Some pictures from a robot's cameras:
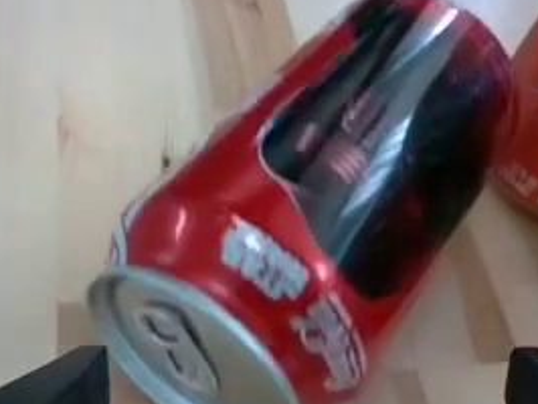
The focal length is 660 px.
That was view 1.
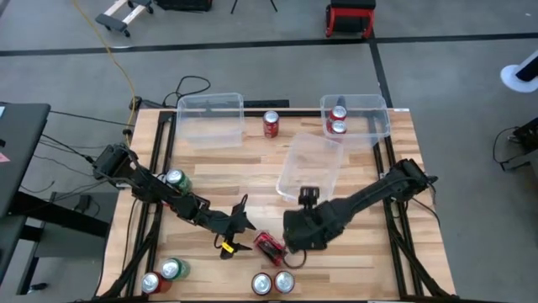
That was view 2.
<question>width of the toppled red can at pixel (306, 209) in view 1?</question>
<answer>5.7 cm</answer>
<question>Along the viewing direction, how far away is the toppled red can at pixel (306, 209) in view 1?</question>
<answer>13.0 cm</answer>
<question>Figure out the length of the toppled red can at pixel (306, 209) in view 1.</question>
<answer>12.9 cm</answer>
